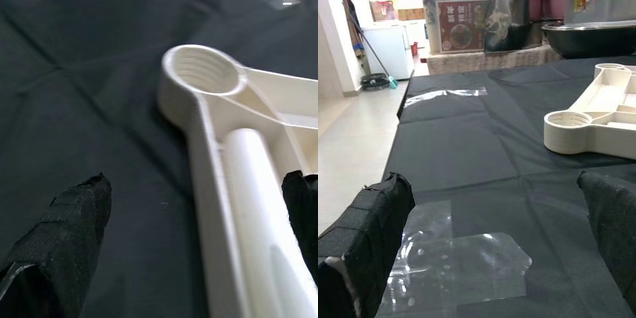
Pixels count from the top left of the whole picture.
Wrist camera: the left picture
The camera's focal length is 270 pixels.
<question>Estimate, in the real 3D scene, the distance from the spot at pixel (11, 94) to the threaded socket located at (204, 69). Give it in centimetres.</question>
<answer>13.7 cm</answer>
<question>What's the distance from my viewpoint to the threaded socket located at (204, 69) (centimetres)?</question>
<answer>20.3 cm</answer>
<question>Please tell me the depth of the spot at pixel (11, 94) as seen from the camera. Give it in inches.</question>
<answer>7.3 in</answer>
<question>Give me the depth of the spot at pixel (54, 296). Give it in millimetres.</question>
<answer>63 mm</answer>
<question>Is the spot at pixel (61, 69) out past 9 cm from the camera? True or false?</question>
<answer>True</answer>
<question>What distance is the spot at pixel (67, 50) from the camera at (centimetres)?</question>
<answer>22.3 cm</answer>
